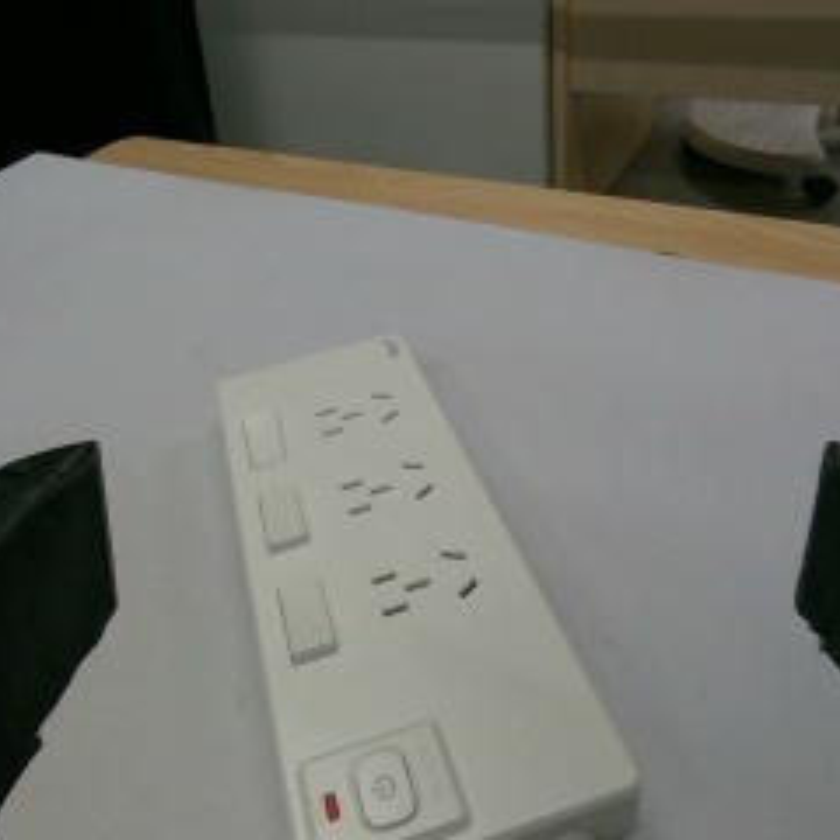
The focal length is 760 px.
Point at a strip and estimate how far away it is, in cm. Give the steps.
Position in the image: (397, 593)
Edges: (257, 634), (532, 581)
Size in pixels = √((532 − 257)² + (634 − 581)²) = 280 px
Real size ≈ 8.5 cm
Distance from the camera = focal length × real size / size in pixels = 760 × 8.5 / 280 = 23.1 cm
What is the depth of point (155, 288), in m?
0.46
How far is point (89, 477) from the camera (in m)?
0.09
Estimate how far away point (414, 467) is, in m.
0.27
